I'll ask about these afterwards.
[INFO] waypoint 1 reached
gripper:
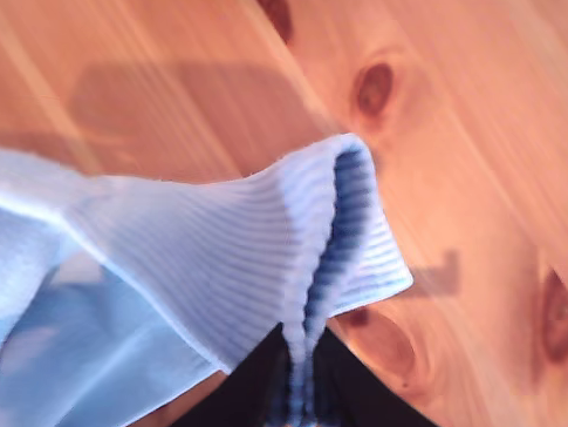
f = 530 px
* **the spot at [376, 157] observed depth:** 23 cm.
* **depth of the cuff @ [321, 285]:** 12 cm.
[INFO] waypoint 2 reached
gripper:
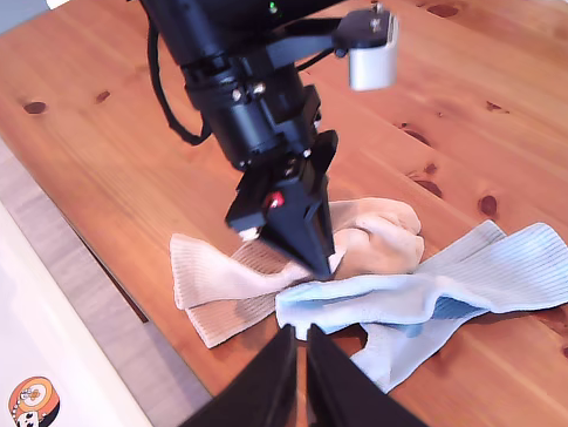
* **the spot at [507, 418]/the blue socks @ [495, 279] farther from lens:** The blue socks @ [495, 279].
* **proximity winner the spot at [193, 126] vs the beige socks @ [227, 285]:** The beige socks @ [227, 285].
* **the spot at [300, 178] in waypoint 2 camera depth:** 29 cm.
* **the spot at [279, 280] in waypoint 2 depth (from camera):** 44 cm.
